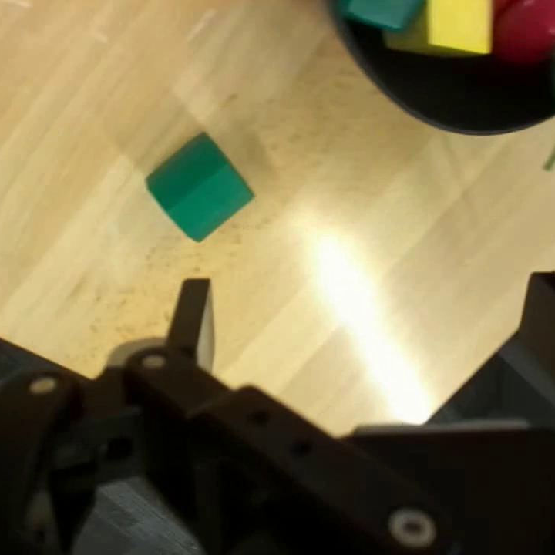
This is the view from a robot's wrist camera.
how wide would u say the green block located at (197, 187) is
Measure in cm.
It measures about 3.9 cm.
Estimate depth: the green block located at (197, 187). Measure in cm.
27.5 cm.
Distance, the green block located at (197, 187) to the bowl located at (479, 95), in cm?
approx 14.2 cm
